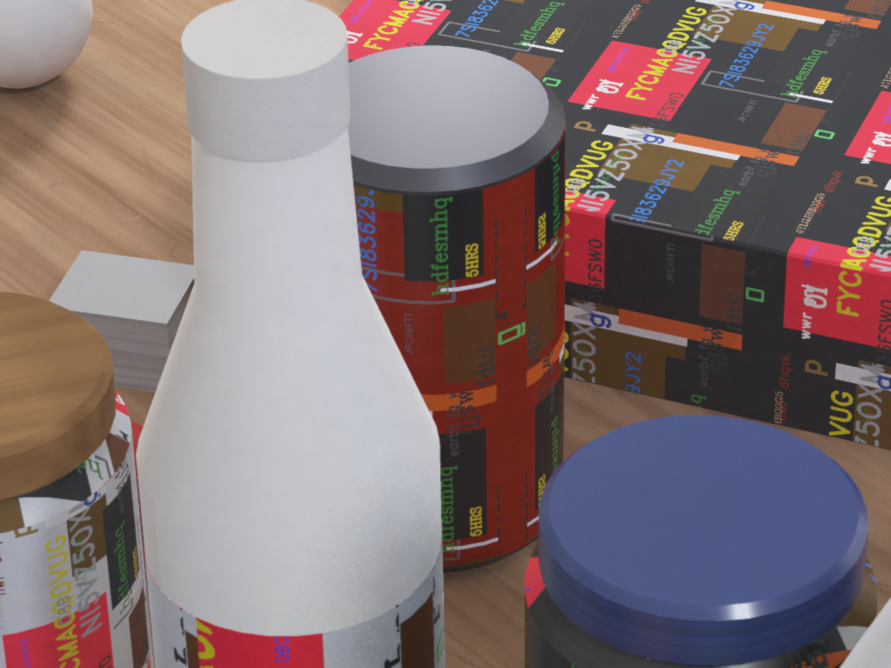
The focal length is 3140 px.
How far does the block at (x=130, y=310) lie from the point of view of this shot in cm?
86.2 centimetres
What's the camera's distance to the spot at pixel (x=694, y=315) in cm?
84.4 centimetres
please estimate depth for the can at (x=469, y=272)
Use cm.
74.8 centimetres
